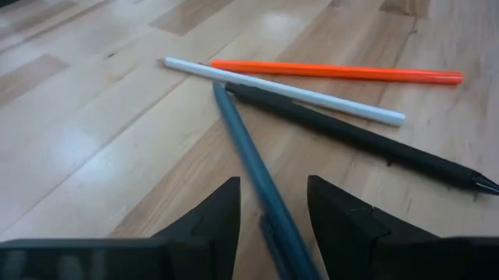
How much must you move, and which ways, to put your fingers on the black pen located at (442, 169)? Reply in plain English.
8 centimeters right, 0 centimeters up and 1 centimeter forward, relative to the hand.

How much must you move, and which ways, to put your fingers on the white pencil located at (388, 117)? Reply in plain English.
7 centimeters right, 2 centimeters up and 4 centimeters forward, relative to the hand.

